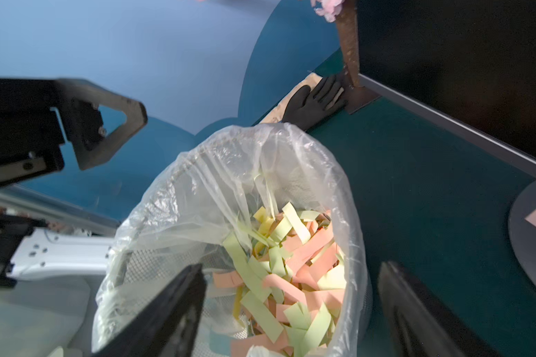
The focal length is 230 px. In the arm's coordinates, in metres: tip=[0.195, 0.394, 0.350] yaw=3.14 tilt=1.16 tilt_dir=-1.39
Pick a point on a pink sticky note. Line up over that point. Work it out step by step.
Pink sticky note: pixel (272, 279)
Where the gripper would land: (380, 324)
Offset right in the picture ≈ -0.123 m
Offset up in the picture ≈ 0.045 m
Picture right, in the arm's axes = (cos(yaw), sin(yaw)) = (cos(3.14), sin(3.14)) = (-1.000, 0.002)
Picture up, in the arm's axes = (-sin(yaw), cos(yaw)) = (-0.002, -1.000)
Move = offset right · picture right + offset up · picture up = -0.123 · (-1.000, 0.002) + 0.045 · (-0.002, -1.000) = (0.123, -0.045) m
Target = tip + move = (0.195, 0.394) + (0.123, -0.045) = (0.318, 0.349) m
Distance to move = √(0.123² + (-0.045)²) = 0.131 m
Lined up to begin with (within 0.02 m)? 0.131 ≥ 0.02, so no
